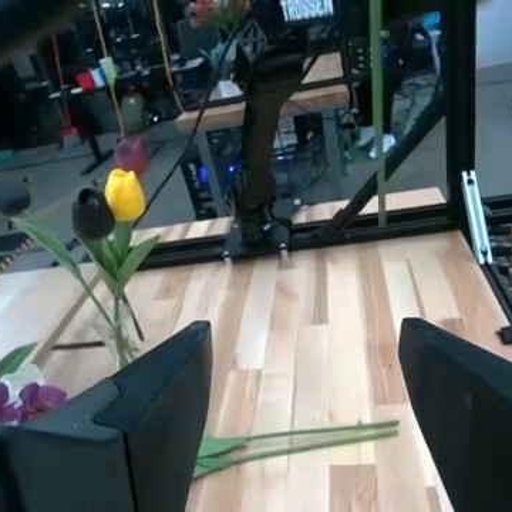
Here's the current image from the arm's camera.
What's the grasp width for the dark tulip at (91, 214)? Give it in centimetres. Round it. Write numbers in words.
three centimetres
What's the grasp width for the yellow tulip at (124, 192)? Give it in centimetres. Round it. Write numbers in words.
three centimetres
The yellow tulip at (124, 192) — real length? Give it in centimetres. Round it. Write numbers in words.
five centimetres
How far off is the yellow tulip at (124, 192) from the dark tulip at (91, 214)? Give it in centimetres. Round it. Write numbers in words.
four centimetres
